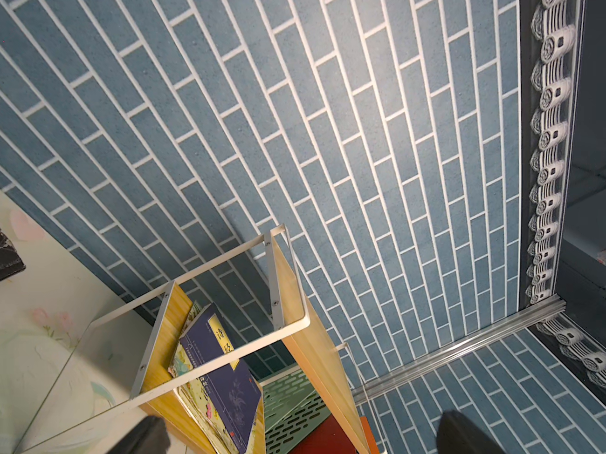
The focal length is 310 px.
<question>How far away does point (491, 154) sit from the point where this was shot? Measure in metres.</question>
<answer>0.630 m</answer>
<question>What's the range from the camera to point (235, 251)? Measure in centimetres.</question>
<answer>49.5 cm</answer>
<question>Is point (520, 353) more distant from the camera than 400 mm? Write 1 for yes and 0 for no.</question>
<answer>1</answer>
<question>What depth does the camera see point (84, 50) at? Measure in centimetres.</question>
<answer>43.8 cm</answer>
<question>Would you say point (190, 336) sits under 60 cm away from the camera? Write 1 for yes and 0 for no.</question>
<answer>1</answer>
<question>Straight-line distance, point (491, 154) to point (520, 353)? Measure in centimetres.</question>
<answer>56.1 cm</answer>
